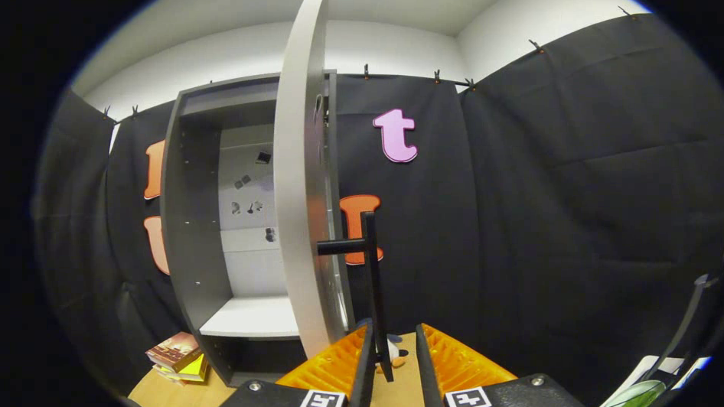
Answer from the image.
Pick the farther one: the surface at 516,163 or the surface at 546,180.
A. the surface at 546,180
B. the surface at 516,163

B. the surface at 516,163

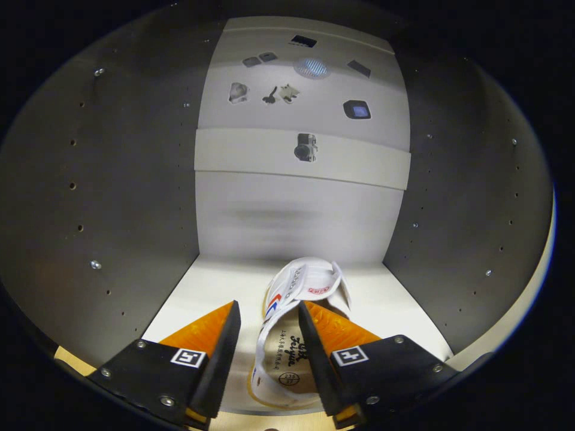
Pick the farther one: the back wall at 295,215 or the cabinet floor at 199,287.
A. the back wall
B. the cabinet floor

A. the back wall

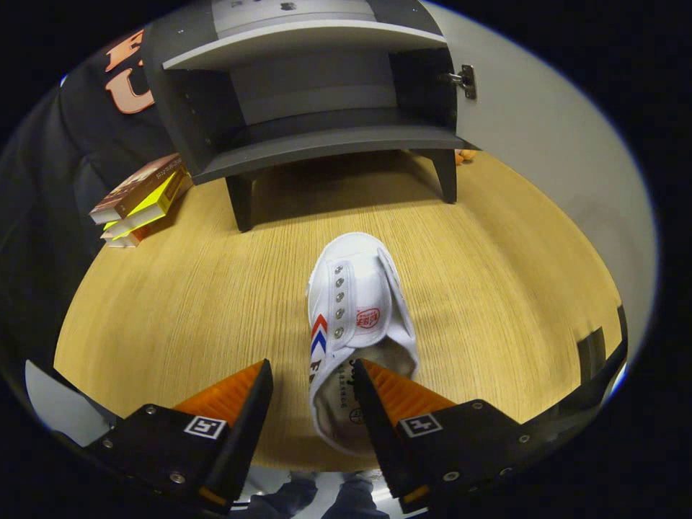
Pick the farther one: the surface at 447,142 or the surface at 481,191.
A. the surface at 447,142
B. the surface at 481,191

B. the surface at 481,191

